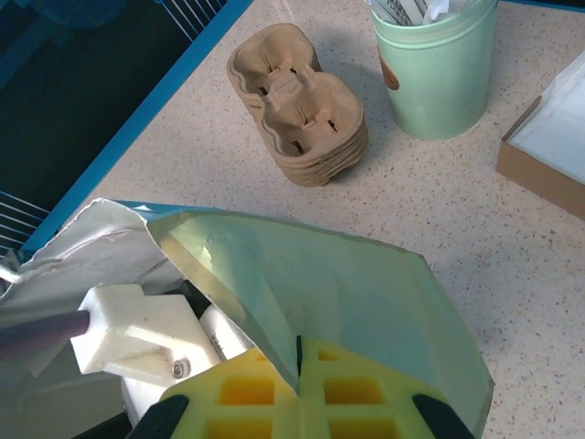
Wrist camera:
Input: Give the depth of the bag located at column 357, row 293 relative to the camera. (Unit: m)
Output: 0.121
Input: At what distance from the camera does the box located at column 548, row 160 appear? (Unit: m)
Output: 0.310
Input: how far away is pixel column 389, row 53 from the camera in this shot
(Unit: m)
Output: 0.328
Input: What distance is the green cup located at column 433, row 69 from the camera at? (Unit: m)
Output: 0.318
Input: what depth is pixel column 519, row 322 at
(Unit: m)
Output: 0.313
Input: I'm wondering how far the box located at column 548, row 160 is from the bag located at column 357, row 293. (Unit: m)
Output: 0.288
